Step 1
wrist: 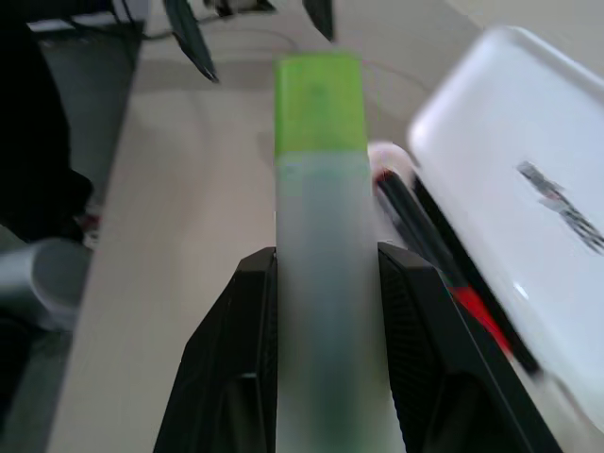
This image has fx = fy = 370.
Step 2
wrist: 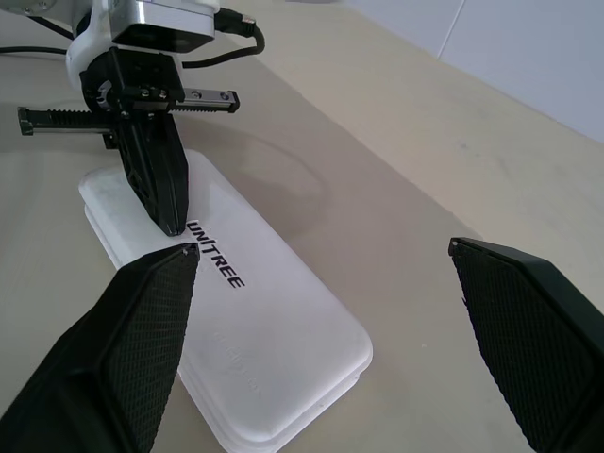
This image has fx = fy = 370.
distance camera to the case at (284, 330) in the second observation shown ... 179 mm
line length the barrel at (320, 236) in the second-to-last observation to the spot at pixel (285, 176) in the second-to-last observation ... 20 mm
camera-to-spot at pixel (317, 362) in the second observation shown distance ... 171 mm
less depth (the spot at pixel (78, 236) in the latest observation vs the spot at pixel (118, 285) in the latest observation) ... The spot at pixel (118, 285) in the latest observation
